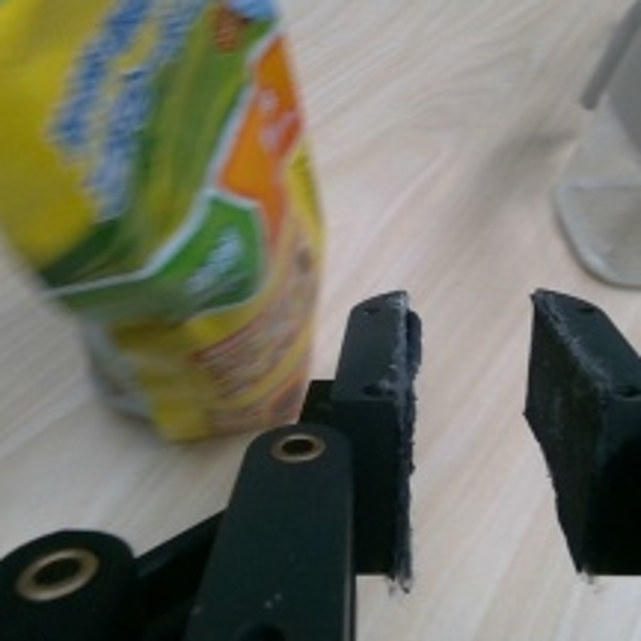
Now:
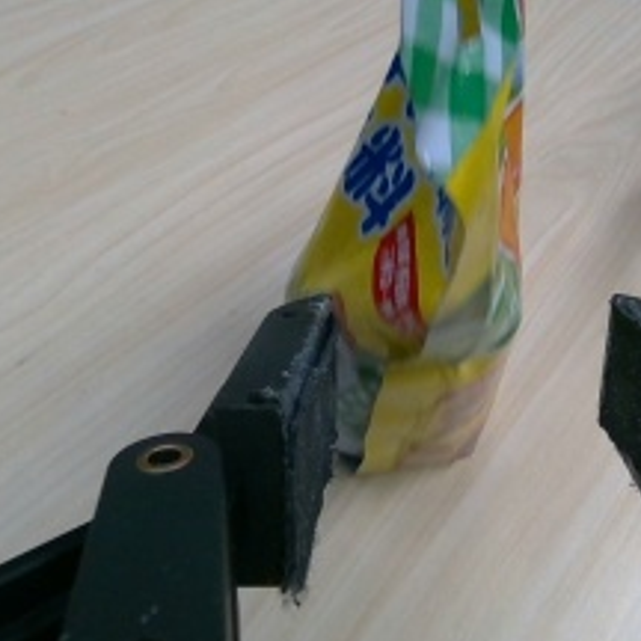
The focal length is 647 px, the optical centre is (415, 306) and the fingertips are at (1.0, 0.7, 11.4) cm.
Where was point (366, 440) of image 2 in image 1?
[151, 404]
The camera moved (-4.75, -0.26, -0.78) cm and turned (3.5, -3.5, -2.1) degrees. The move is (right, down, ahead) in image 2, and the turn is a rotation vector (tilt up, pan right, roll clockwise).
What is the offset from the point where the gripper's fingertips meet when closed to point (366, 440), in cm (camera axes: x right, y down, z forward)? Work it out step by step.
In image 1: (151, 404)
Lens distortion: small
With the camera's turn undone = (151, 404) rotated by (-3.5, 3.5, 2.1) degrees = (189, 433)
Shift in x = 189 - 366 = -177 px
Pixels from centre = 189 - 415 = -226 px
Depth = (focal length × move right - pixels from centre × move ahead) / shift = (647 × (-4.75) - (-226) × (-0.78)) / (-177) = (-3073.25 - 176.28) / (-177) = -3249.53 / (-177) = 18.4 cm
Right of the camera = (x - centre x) × depth / focal length = (366 - 415) × 18.4 / 647 = -1.4 cm
Down from the camera = (y - centre y) × depth / focal length = (440 - 306) × 18.4 / 647 = 3.8 cm
From the fingertips = (right, down, depth) - fingertips = (-1.4, 3.8, 18.4) - (1.0, 0.7, 11.4) = (-2.4, 3.1, 7.0) cm
Between the fingers? no
